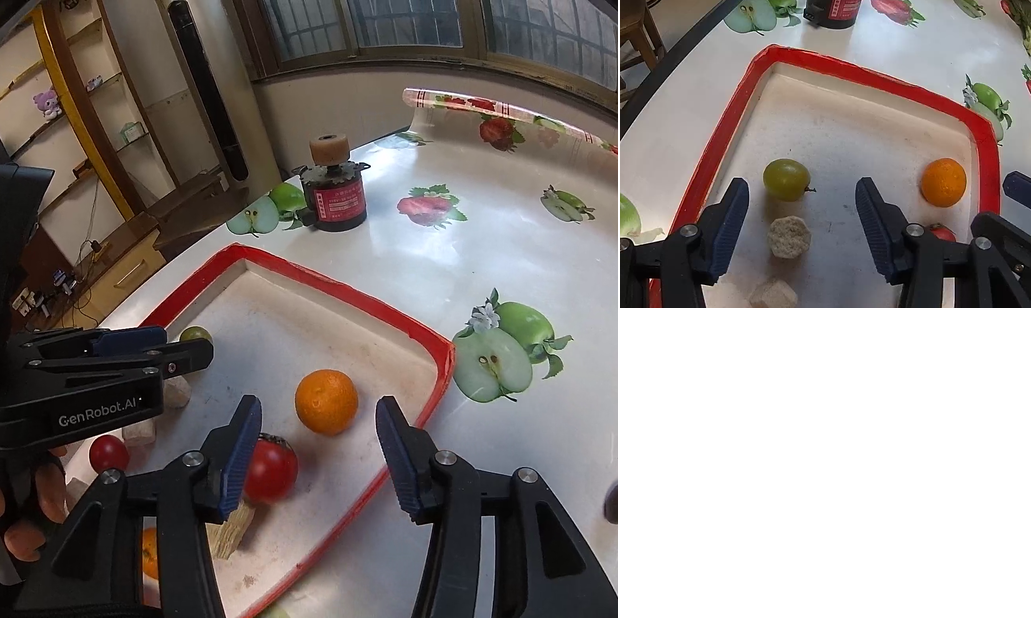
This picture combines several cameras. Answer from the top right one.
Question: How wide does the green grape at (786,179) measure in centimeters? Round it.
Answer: 3

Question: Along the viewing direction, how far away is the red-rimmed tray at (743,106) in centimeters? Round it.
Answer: 16

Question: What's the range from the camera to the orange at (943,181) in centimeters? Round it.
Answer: 14

